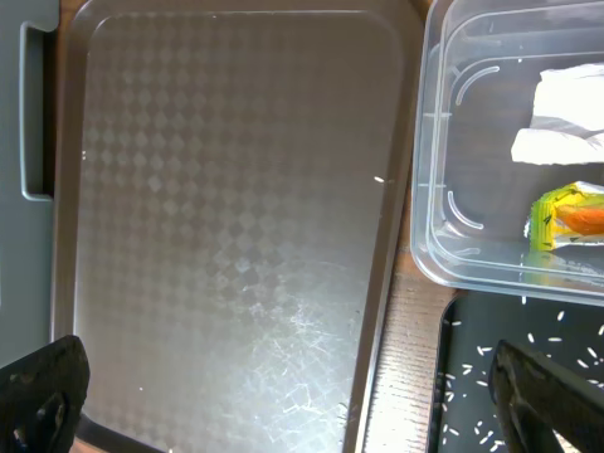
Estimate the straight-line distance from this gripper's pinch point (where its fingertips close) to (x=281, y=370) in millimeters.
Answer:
241

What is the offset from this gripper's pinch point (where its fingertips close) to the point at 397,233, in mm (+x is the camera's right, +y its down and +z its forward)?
(70, -30, 191)

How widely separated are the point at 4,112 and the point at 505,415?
395 millimetres

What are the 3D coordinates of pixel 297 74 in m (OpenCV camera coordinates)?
(-0.003, -0.109, 0.294)

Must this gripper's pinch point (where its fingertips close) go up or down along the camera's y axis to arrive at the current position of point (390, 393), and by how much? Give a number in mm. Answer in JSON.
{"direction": "down", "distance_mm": 86}

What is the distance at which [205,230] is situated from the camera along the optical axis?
0.330 meters

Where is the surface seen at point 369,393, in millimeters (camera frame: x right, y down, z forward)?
(49, 122, 301)

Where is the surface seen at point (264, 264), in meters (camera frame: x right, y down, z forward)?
(-0.029, 0.030, 0.318)

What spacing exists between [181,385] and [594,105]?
358 millimetres

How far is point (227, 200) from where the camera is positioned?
32.2 centimetres

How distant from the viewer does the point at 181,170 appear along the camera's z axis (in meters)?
0.331

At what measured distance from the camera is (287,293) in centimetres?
31.5

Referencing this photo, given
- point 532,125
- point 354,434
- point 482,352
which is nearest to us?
point 532,125

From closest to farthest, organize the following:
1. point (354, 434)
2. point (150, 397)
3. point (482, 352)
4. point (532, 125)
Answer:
point (532, 125) → point (482, 352) → point (354, 434) → point (150, 397)

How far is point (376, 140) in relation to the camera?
0.282 m

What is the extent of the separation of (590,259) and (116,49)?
1.236 feet

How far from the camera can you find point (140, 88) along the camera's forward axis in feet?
1.098

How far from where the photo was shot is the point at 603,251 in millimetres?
238

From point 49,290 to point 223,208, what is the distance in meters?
0.204

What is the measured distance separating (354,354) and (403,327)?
0.137 feet

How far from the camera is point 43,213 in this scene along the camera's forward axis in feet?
1.196

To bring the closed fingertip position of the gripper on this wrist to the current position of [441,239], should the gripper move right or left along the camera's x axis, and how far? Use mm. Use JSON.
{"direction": "right", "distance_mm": 96}

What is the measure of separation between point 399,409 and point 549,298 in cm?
12.6

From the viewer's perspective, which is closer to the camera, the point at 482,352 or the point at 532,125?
the point at 532,125

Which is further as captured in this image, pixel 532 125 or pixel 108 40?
pixel 108 40

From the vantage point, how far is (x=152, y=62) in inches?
12.92

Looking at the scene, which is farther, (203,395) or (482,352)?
(203,395)
